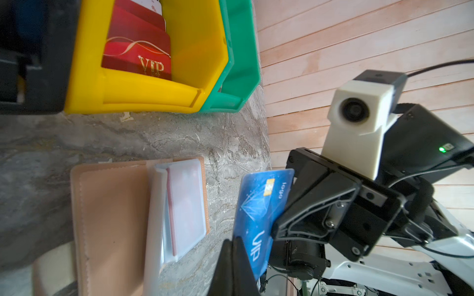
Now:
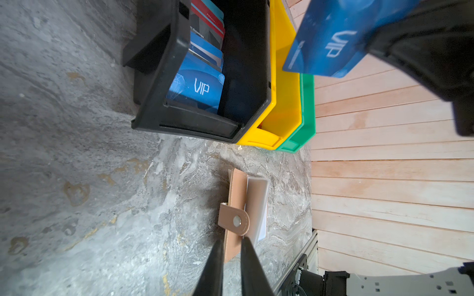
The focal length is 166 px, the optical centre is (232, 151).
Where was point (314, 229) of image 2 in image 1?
hidden
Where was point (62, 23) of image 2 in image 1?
out of view
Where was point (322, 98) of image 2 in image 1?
[272, 40]
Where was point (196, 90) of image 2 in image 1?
out of view
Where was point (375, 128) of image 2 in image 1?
[328, 70]
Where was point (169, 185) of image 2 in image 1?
out of view
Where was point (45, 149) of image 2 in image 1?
out of view
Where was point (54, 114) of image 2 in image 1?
out of view
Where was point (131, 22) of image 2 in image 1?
out of view
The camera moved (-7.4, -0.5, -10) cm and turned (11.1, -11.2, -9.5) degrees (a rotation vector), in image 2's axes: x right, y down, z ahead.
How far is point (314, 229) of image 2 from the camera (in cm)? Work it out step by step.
Match in image 1: hidden, so can't triangulate
Depth ~ 72.0 cm
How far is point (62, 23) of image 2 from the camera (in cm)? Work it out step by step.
Match in image 1: out of view, so can't triangulate
Depth ~ 11.0 cm
